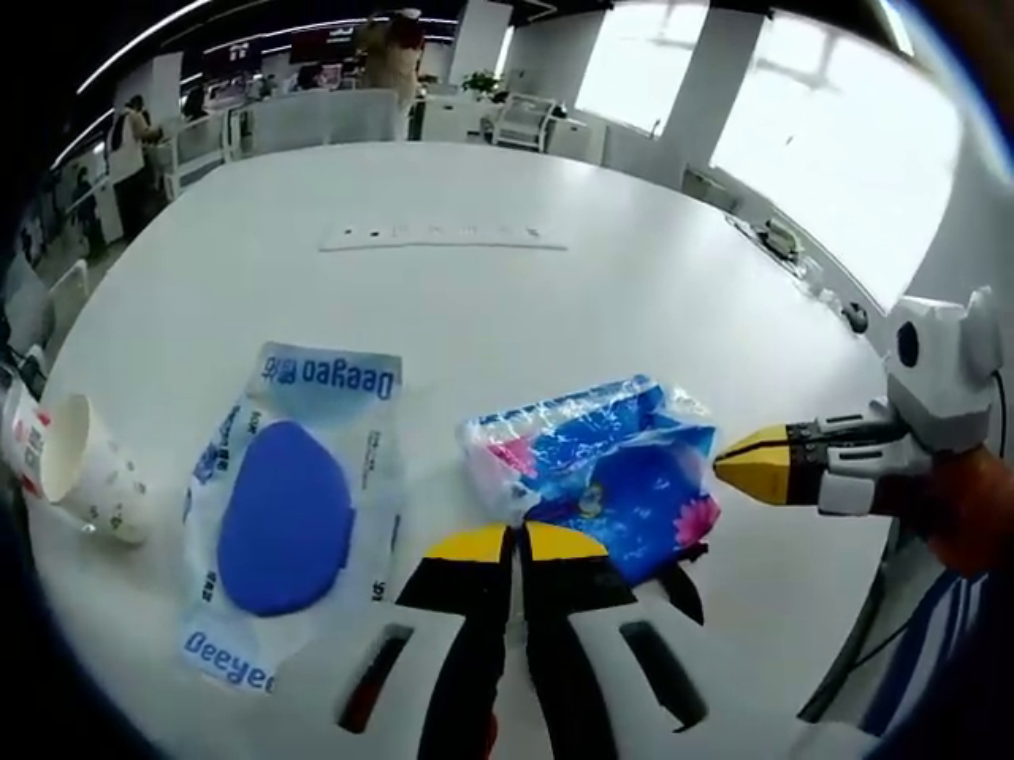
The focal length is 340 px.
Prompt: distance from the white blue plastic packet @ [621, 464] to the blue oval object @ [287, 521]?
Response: around 0.167 meters

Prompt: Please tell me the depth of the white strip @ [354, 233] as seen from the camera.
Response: around 0.319 meters

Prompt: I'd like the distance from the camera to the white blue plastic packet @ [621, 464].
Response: around 0.149 meters

